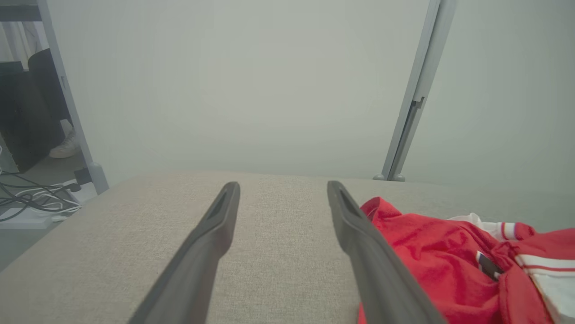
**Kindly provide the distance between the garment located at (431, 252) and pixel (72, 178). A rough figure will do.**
151 centimeters

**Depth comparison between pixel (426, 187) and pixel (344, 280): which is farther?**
pixel (426, 187)

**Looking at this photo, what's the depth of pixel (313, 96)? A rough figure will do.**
64 centimeters

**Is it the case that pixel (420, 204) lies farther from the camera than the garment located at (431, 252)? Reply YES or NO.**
YES

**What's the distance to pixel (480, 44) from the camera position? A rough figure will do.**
58 centimeters

